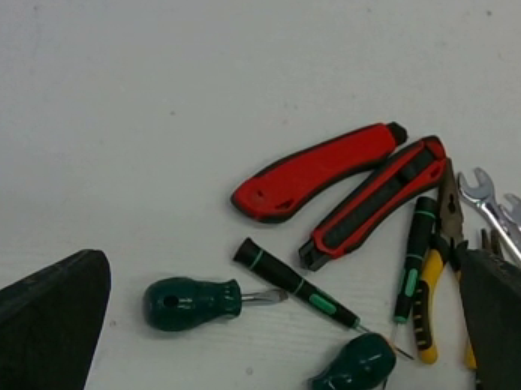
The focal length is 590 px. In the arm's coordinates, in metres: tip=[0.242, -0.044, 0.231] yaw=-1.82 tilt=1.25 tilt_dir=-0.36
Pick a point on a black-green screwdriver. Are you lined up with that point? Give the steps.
Black-green screwdriver: pixel (179, 302)
Going straight down, the gripper lands at: (182, 349)
Error right in the image ≈ -0.006 m
Error up in the image ≈ 0.024 m
Image right, in the arm's axes = (cos(yaw), sin(yaw)) = (cos(-1.82), sin(-1.82)) = (-0.247, -0.969)
Image up, in the arm's axes = (-sin(yaw), cos(yaw)) = (0.969, -0.247)
Move = error right × image right + error up × image up = -0.006 × (-0.247, -0.969) + 0.024 × (0.969, -0.247) = (0.025, 0.000) m
Target = tip + move = (0.242, -0.044) + (0.025, 0.000) = (0.267, -0.044) m
Distance to move = √(0.025² + 0.000²) = 0.025 m
Lined up (within 0.02 m)? 0.025 ≥ 0.02, so no
